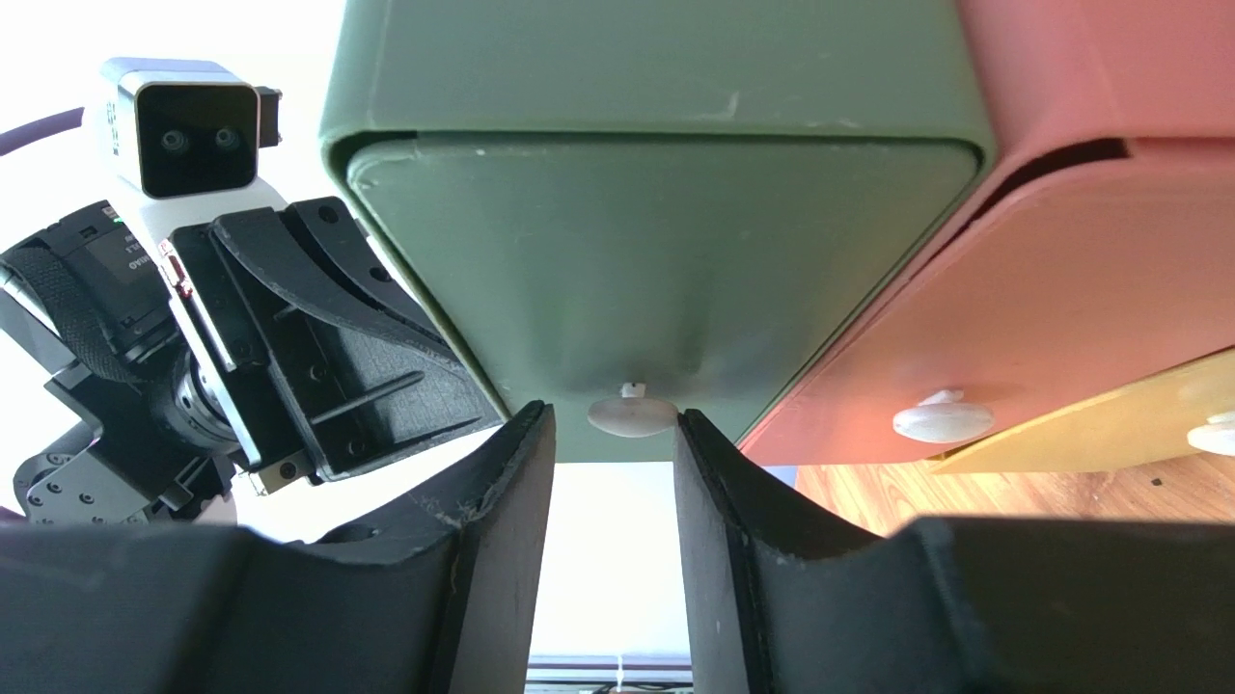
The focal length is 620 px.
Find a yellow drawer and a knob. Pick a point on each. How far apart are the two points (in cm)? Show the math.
Yellow drawer: at (1112, 432), depth ≈ 17.7 cm
Knob: at (946, 420), depth ≈ 14.7 cm
Offset in the image plane ≈ 6.6 cm
Depth offset = 17.7 - 14.7 = 3.0 cm
Distance = √(offset in the image plane² + depth offset²) = √(6.6² + 3.0²) = 7.2 cm
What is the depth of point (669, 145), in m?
0.062
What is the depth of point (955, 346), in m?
0.113
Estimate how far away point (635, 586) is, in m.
0.783
